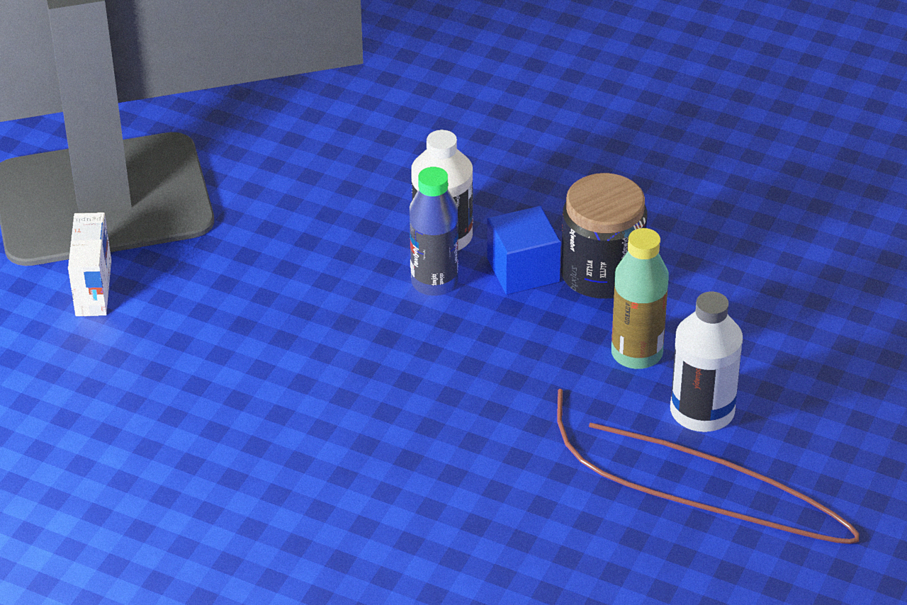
Depth to the bottle at (640,302), please. Tell me briefly. Maybe 2.36 meters.
how far is it the block at (524,249) to the monitor at (130,64)
Tell me briefly. Best guess: 0.44 meters.
Estimate the distance from the camera to the block at (524,249). Tell me briefly. It's about 2.46 meters away.
What depth would a depth sensor at the camera report for the spot at pixel (568,112)? Tell me briefly. Approximately 2.71 meters.
Work out how far the monitor at (130,64) is from the camera's viewpoint. Tell me briefly. Roughly 2.49 meters from the viewpoint.
Give me the depth of the spot at pixel (701,212). Tell me briefly. I'd estimate 2.59 meters.
